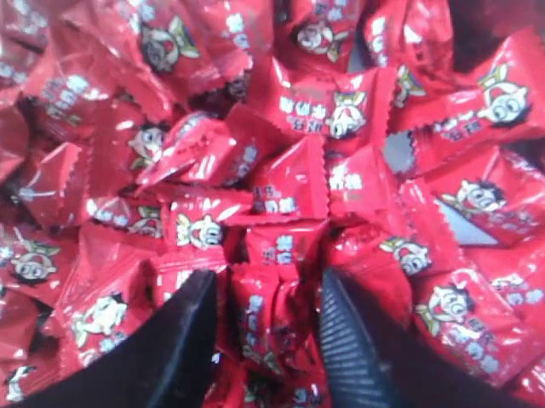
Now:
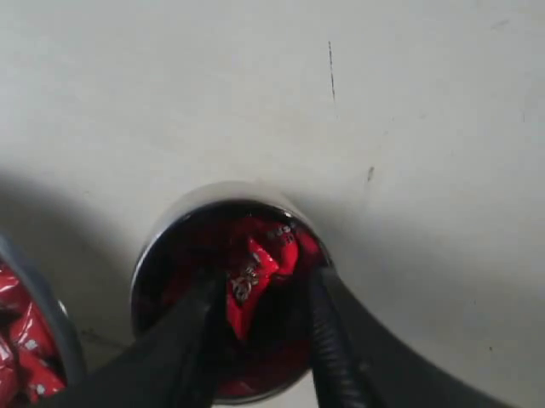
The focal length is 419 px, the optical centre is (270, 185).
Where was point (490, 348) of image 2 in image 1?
out of view
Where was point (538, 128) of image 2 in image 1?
out of view
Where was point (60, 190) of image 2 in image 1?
out of view
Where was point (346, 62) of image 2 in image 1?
out of view
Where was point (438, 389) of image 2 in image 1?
on the gripper
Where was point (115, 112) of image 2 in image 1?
out of view
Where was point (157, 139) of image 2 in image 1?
out of view
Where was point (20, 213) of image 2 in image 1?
out of view
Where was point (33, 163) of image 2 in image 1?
out of view
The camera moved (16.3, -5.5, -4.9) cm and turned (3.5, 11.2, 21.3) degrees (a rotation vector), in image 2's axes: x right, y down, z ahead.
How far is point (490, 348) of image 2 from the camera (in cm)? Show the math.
In image 1: out of view, so can't triangulate
Estimated depth ≈ 23.0 cm
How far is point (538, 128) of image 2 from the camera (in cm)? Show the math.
In image 1: out of view, so can't triangulate
Estimated depth ≈ 22.8 cm
